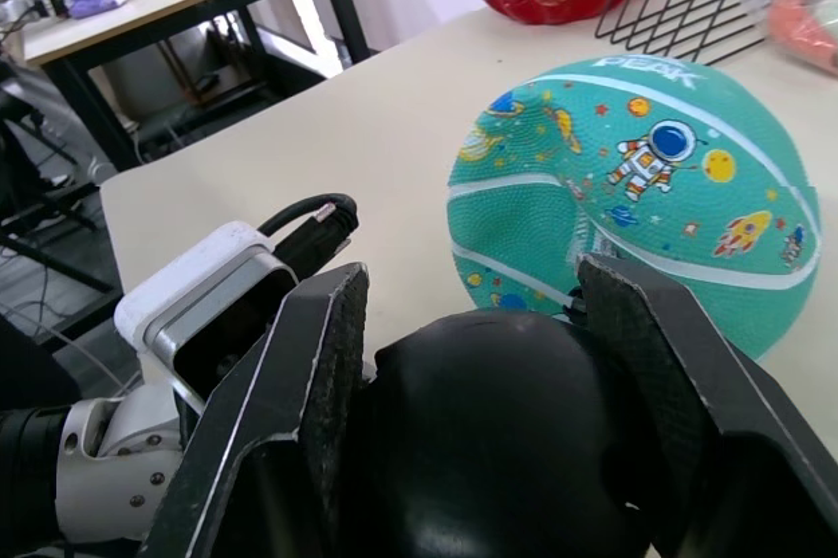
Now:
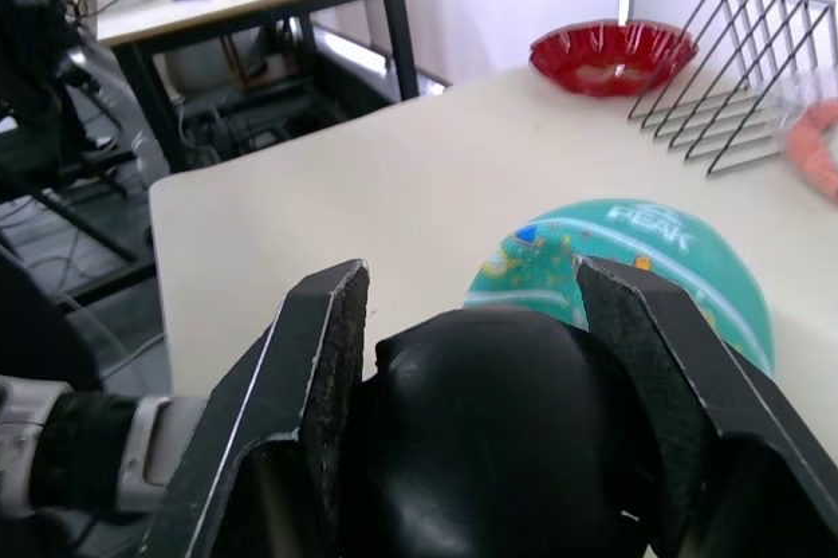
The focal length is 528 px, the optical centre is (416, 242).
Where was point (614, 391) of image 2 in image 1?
on the gripper
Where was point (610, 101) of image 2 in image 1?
[572, 26]
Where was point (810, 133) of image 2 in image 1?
[791, 6]
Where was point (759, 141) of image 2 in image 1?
[736, 34]
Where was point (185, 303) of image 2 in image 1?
hidden
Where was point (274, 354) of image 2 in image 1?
on the gripper
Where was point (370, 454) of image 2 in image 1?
on the gripper
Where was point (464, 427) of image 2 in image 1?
on the gripper
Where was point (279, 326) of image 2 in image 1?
on the gripper
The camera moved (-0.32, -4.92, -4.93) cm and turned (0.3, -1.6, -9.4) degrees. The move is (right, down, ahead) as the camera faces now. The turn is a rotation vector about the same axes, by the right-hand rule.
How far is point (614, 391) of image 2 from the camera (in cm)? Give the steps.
In image 1: it moves with the camera, so can't triangulate
Depth by eye ≈ 7.2 cm
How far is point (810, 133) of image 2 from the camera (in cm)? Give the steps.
In image 1: (791, 6)
Lens distortion: too large to triangulate
Depth by eye ≈ 55.6 cm
